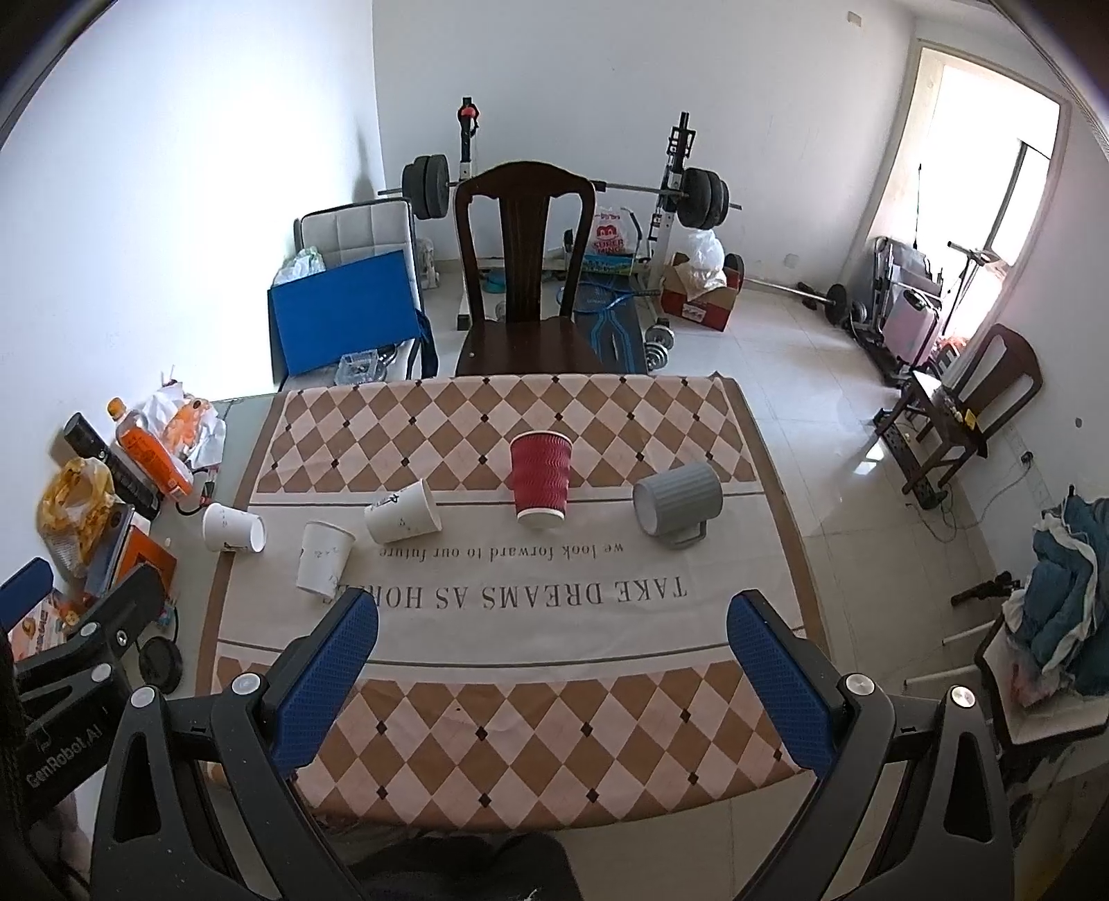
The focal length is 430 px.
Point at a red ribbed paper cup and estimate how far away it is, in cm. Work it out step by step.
Position in the image: (541, 475)
Edges: (534, 526), (542, 430)
Apparent size = √((542 - 534)² + (526 - 430)²) = 96 px
Real size ≈ 12.9 cm
Distance from the camera = focal length × real size / apparent size = 430 × 12.9 / 96 = 57.8 cm
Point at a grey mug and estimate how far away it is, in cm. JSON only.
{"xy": [678, 500], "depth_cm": 54.0}
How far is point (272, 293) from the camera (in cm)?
101.9
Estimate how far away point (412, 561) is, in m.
0.552
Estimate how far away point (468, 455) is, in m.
0.658
